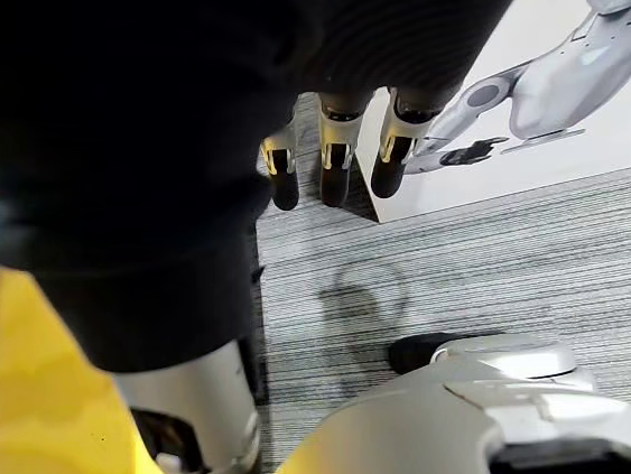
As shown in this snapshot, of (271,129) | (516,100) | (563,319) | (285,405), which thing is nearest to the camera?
(271,129)

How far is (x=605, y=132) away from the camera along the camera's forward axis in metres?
0.396

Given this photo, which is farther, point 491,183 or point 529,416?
point 491,183

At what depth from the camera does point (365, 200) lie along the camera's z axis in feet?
2.054

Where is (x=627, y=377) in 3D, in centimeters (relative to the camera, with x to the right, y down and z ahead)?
(41.9, 18.9, 44.1)

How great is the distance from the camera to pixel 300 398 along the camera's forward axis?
0.578 m

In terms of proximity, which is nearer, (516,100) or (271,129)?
(271,129)

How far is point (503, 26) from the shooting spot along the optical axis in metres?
0.251

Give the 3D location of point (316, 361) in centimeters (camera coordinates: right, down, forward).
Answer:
(0.1, 22.2, 58.4)

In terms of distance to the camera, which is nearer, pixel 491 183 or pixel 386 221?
pixel 491 183

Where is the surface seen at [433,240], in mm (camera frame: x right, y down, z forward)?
(197, 7, 569)

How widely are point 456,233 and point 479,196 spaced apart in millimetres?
67

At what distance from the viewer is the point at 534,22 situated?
25.0cm

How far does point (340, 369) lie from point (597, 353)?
372 millimetres

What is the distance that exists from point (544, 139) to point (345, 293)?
359 mm

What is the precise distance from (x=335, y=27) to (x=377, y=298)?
54.5 cm

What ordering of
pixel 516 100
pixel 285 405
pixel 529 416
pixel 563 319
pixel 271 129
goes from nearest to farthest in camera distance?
pixel 271 129 → pixel 529 416 → pixel 516 100 → pixel 563 319 → pixel 285 405

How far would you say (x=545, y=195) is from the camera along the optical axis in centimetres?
53.3

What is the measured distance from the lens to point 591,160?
463mm

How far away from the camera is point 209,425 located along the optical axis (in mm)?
69

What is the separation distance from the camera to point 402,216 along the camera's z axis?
0.583 m

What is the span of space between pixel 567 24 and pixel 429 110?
227 millimetres
